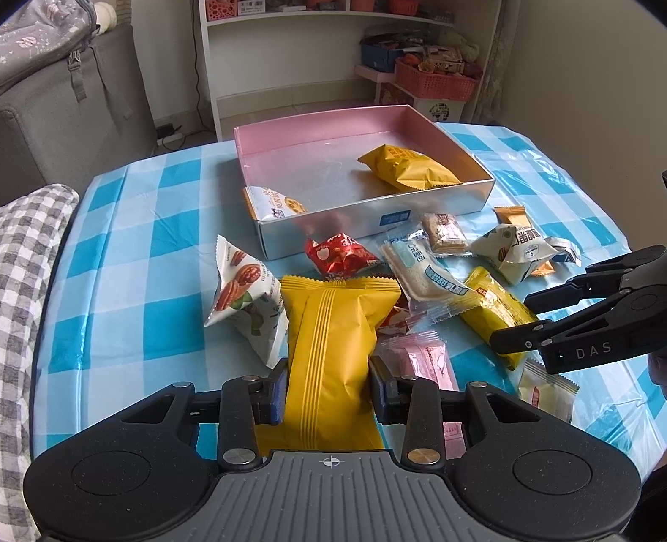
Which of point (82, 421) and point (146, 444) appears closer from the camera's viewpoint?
point (146, 444)

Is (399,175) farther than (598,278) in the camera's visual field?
Yes

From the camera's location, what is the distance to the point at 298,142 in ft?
1.334

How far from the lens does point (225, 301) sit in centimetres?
19.8

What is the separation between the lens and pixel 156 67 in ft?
2.732

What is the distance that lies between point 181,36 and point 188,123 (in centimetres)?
36.4

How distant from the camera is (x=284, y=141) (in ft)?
1.304

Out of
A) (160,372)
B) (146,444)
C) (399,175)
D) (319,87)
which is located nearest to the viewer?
(146,444)

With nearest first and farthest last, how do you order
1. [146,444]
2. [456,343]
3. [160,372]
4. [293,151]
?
1. [146,444]
2. [160,372]
3. [456,343]
4. [293,151]

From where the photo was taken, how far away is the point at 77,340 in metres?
0.211

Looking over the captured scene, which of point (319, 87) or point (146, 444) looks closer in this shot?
point (146, 444)

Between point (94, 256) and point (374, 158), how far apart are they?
33.1cm

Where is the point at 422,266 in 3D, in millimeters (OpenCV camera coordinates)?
(65, -4, 225)

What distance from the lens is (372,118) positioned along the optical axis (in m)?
0.413

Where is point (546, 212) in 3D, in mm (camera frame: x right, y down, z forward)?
(291, -84, 355)

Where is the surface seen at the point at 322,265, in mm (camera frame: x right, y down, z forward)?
(-9, -5, 250)

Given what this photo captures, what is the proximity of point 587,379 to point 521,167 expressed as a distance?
1.142 feet

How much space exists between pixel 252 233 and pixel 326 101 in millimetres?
1213

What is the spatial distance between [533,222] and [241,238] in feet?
1.119

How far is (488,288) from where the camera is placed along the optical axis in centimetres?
22.9

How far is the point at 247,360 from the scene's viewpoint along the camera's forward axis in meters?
0.222

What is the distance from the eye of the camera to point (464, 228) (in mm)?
317

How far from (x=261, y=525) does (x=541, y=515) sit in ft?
0.163
